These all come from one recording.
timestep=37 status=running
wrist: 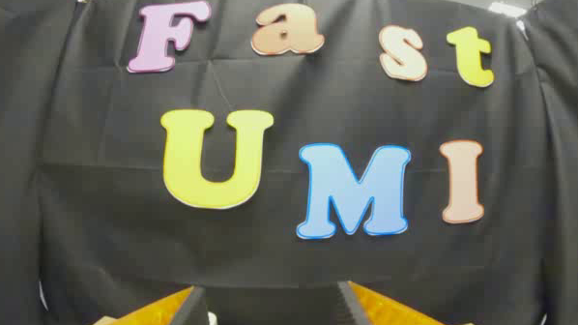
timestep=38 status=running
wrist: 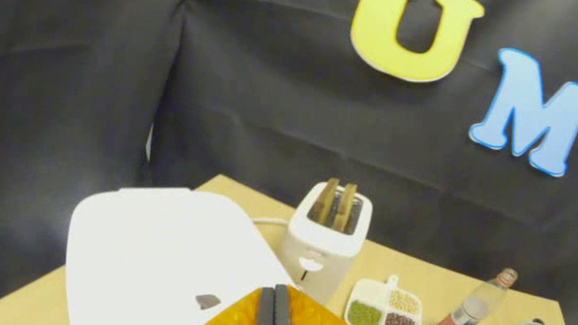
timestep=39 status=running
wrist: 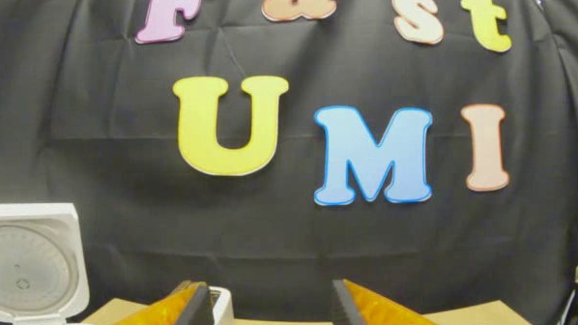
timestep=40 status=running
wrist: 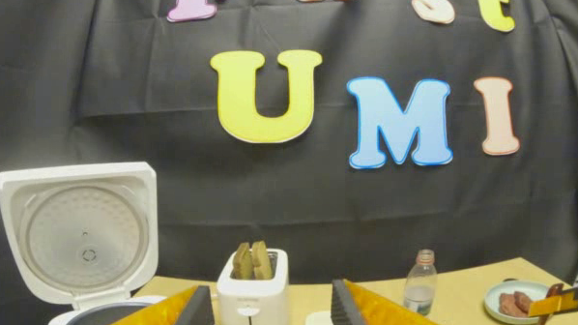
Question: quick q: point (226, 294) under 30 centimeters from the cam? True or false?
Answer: False.

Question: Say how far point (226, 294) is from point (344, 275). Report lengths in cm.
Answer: 54.2 centimeters.

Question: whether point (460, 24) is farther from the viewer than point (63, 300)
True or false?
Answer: True.

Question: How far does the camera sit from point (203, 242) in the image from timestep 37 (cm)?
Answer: 89.9 centimeters.

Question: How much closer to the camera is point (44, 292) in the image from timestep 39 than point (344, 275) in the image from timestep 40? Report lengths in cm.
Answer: 57.7 centimeters.

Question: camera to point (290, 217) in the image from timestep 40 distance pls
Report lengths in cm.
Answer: 95.2 centimeters.

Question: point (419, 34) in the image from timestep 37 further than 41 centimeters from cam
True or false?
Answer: True.

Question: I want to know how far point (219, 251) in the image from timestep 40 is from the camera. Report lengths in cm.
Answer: 95.5 centimeters.

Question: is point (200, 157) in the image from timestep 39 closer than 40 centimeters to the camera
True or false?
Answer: False.

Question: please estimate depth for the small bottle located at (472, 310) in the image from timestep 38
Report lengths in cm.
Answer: 42.6 centimeters.

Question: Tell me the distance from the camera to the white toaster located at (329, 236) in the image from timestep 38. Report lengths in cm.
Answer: 51.5 centimeters.

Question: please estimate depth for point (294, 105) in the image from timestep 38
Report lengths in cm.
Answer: 86.5 centimeters.

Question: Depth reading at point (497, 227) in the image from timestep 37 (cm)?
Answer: 90.1 centimeters.

